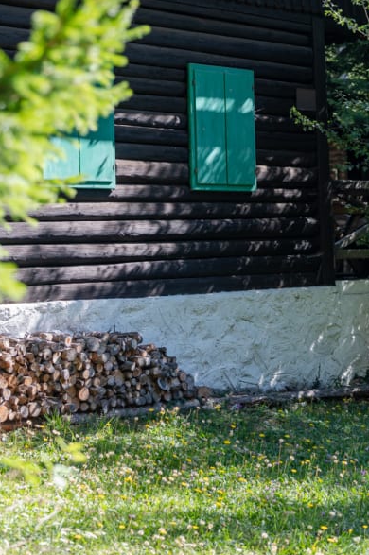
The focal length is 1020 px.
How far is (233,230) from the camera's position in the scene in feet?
32.8

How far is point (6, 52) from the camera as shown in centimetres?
805

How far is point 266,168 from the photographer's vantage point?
10306 mm

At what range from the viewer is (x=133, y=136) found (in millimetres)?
9142

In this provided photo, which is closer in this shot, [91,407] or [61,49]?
[61,49]

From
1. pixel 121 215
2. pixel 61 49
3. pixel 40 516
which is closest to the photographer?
pixel 61 49

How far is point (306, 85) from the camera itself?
35.2 feet

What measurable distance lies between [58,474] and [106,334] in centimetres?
545

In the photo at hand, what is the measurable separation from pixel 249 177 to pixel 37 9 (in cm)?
274

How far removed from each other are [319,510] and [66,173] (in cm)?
382

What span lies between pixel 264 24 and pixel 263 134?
113 cm

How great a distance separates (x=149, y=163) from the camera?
9284 millimetres

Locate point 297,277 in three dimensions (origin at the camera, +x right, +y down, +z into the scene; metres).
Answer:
(1.16, 0.00, 10.56)

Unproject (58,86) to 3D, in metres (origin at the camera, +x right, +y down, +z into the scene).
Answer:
(-0.26, -0.39, 2.07)

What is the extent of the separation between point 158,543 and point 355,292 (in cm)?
616

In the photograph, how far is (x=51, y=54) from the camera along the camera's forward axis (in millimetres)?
2065

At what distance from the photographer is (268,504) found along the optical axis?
19.8 ft

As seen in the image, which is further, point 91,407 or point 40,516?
point 91,407

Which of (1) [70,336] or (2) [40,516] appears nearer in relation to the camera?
(2) [40,516]

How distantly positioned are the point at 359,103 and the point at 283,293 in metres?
2.07

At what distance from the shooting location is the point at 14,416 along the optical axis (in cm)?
749

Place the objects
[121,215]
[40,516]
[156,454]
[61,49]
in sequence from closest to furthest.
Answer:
[61,49], [40,516], [156,454], [121,215]

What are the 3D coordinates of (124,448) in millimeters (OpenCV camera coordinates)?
(-407, 1158, 7120)
